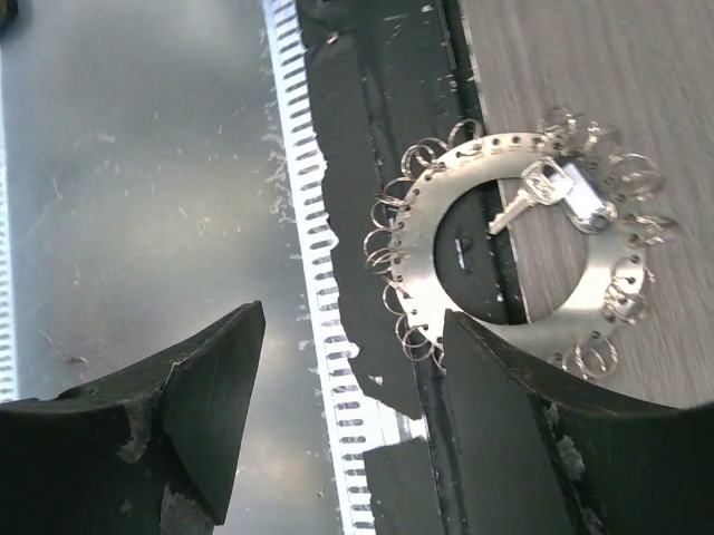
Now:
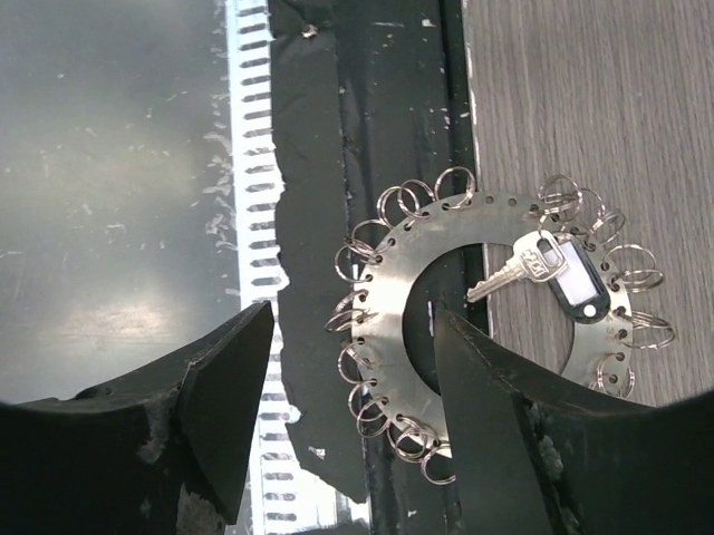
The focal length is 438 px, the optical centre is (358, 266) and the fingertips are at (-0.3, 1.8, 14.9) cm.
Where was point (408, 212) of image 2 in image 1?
[427, 164]
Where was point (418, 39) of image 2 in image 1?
[421, 23]
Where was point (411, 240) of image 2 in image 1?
[432, 187]
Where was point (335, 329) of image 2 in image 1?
[378, 272]
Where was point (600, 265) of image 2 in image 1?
[604, 180]
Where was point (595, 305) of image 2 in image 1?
[603, 217]
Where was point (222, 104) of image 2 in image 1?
[273, 110]
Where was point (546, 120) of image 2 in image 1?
[539, 65]
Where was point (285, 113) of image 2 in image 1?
[321, 106]
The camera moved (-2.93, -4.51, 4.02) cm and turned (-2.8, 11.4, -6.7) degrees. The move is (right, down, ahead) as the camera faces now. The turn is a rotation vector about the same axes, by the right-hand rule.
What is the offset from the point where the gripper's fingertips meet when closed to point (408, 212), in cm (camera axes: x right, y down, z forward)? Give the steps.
Same point in image 1: (427, 164)
Lens distortion: small
With the camera's turn undone = (427, 164) rotated by (2.8, -11.4, 6.7) degrees = (352, 146)
Shift in y = 146 - 212 = -66 px
Pixels from centre = 146 - 266 = -120 px
Depth = (focal length · move down - pixels from centre · move ahead) / shift = (438 · (-4.51) - (-120) · 4.02) / (-66) = (-1975.38 - (-482.4)) / (-66) = -1492.98 / (-66) = 22.6 cm
Right of the camera = (x - centre x) · depth / focal length = (408 - 358) · 22.6 / 438 = 2.6 cm
Down from the camera = (y - centre y) · depth / focal length = (212 - 266) · 22.6 / 438 = -2.8 cm
From the fingertips = (right, down, depth) - fingertips = (2.6, -2.8, 22.6) - (-0.3, 1.8, 14.9) = (2.9, -4.6, 7.7) cm
Between the fingers? no
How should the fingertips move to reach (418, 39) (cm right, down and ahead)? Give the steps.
Same point in image 1: (421, 23)
Lens distortion: small
With the camera's turn undone = (421, 23) rotated by (2.8, -11.4, 6.7) degrees = (364, 2)
Shift in x = 364 - 418 = -54 px
Pixels from centre = 364 - 358 = 6 px
Depth = (focal length · move right - pixels from centre · move ahead) / shift = (438 · (-2.93) - 6 · 4.02) / (-54) = (-1283.34 - 24.12) / (-54) = -1307.46 / (-54) = 24.2 cm
Right of the camera = (x - centre x) · depth / focal length = (418 - 358) · 24.2 / 438 = 3.3 cm
Down from the camera = (y - centre y) · depth / focal length = (39 - 266) · 24.2 / 438 = -12.5 cm
From the fingertips = (right, down, depth) - fingertips = (3.3, -12.5, 24.2) - (-0.3, 1.8, 14.9) = (3.6, -14.3, 9.3) cm
Between the fingers? no
